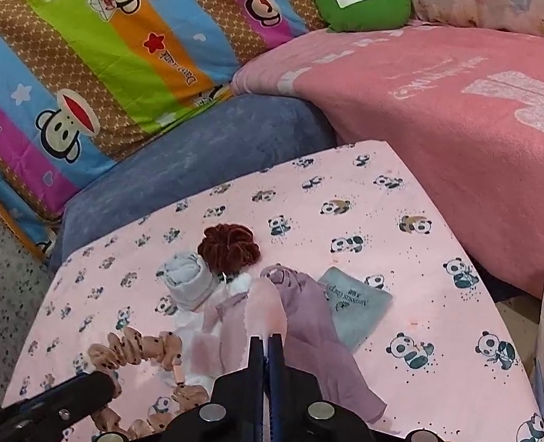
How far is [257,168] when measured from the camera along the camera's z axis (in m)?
0.751

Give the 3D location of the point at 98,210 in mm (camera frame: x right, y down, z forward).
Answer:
(-401, -37, 689)

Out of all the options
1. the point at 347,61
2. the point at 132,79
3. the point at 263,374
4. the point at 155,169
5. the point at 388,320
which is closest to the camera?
the point at 263,374

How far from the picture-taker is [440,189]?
1.574ft

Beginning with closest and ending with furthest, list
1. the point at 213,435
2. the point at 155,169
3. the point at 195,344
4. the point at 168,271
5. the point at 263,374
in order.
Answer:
the point at 213,435 → the point at 263,374 → the point at 195,344 → the point at 168,271 → the point at 155,169

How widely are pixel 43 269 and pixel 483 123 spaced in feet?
3.551

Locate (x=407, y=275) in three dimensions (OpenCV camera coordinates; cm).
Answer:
(12.1, 4.5, 27.2)

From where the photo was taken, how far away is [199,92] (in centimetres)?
99.4

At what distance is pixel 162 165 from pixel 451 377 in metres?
0.751

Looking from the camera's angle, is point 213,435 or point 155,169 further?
point 155,169

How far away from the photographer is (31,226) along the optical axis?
837mm

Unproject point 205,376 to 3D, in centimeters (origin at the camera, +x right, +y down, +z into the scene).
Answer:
(-5.7, 13.2, 25.5)

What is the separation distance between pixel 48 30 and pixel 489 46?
1116 millimetres

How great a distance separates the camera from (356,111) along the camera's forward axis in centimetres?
58.9

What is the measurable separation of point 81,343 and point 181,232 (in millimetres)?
213

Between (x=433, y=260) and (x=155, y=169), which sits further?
(x=155, y=169)

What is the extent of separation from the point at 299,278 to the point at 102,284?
1.123ft

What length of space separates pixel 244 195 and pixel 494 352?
0.377 metres

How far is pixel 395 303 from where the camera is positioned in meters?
0.254

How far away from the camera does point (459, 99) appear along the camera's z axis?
0.398m

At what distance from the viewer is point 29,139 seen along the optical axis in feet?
2.406

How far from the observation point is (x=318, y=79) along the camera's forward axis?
0.688 meters

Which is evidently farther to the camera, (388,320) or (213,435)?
(388,320)
